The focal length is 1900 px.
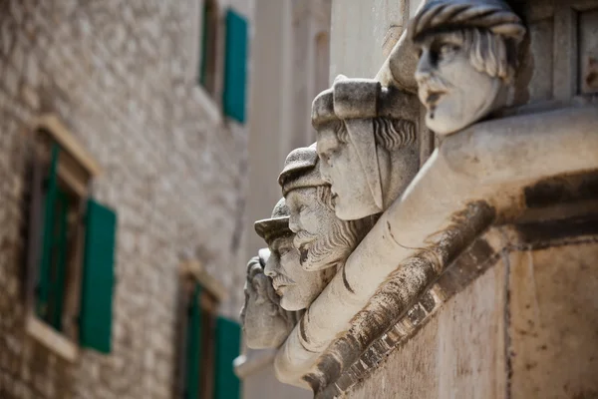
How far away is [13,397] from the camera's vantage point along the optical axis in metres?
12.4

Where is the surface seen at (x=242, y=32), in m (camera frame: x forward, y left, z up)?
(20.31, 0.60, 1.79)

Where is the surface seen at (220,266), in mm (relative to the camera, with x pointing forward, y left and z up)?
(18903, 779, -670)

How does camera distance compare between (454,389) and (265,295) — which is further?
(265,295)

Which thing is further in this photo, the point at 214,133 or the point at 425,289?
the point at 214,133

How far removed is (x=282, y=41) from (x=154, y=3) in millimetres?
5895

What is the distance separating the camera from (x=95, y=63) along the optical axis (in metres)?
15.1

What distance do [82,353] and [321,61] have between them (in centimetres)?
419

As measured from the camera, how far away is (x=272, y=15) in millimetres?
11871

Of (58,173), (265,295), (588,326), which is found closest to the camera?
(588,326)

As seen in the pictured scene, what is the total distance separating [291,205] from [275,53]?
748cm

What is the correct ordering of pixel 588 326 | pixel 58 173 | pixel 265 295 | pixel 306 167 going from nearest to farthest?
pixel 588 326
pixel 306 167
pixel 265 295
pixel 58 173

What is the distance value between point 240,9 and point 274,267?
52.8 ft

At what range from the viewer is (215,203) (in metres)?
19.0

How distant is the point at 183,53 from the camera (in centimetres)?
1830

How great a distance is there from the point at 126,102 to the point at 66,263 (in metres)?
1.98

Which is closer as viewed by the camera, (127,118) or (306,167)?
(306,167)

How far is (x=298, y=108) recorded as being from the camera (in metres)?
11.1

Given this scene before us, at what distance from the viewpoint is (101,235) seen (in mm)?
14860

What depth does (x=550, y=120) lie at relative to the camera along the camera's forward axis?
3.24 meters

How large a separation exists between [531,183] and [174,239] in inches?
553

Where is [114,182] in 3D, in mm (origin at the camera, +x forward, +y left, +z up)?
(15495, 1510, 142)

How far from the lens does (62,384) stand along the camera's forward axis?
13667 mm
